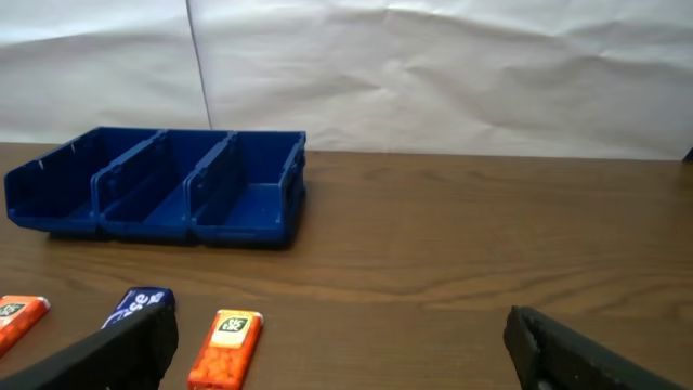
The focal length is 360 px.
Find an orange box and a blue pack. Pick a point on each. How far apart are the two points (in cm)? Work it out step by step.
Orange box: pixel (218, 373), depth ≈ 24.6 cm
Blue pack: pixel (141, 297), depth ≈ 29.7 cm
Difference in the image plane ≈ 9.2 cm
Depth difference = 29.7 − 24.6 = 5.1 cm
Total distance = √(difference in the image plane² + depth difference²) = √(9.2² + 5.1²) = 10.5 cm
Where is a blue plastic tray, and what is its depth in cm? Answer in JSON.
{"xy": [135, 183], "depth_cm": 41.1}
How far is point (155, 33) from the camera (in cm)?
52.3
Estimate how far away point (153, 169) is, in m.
0.441
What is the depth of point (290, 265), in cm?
36.5
